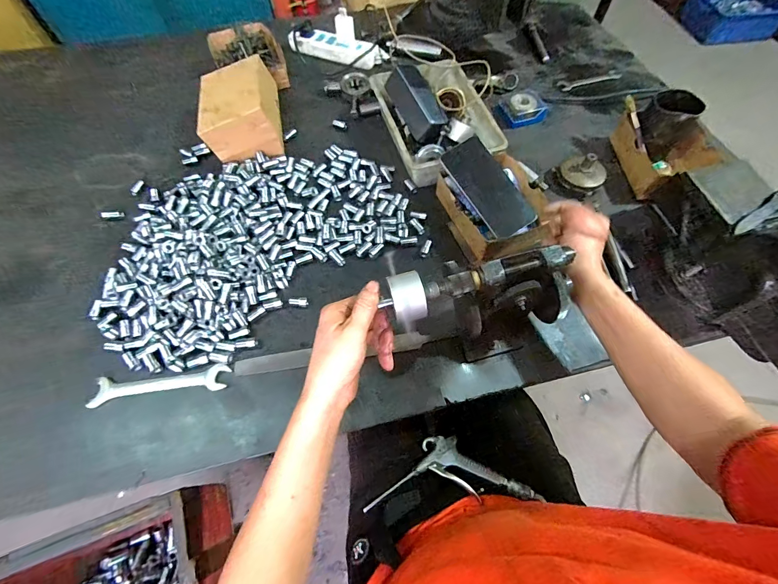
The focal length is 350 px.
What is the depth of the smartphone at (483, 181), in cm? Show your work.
Edge pixels: (451, 147), (521, 231)
Physical span parallel to the image plane ~ 17.0 cm
Span in the image = sqrt((521 - 451)**2 + (231 - 147)**2) = 109 px
Depth = focal length * physical span / span in the image = 350 * 17.0 / 109 = 54.6 cm
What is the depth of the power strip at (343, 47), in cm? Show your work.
Edge pixels: (288, 34), (386, 59)
Physical span parallel to the image plane ~ 22.4 cm
Span in the image = sqrt((386 - 288)**2 + (59 - 34)**2) = 101 px
Depth = focal length * physical span / span in the image = 350 * 22.4 / 101 = 77.6 cm
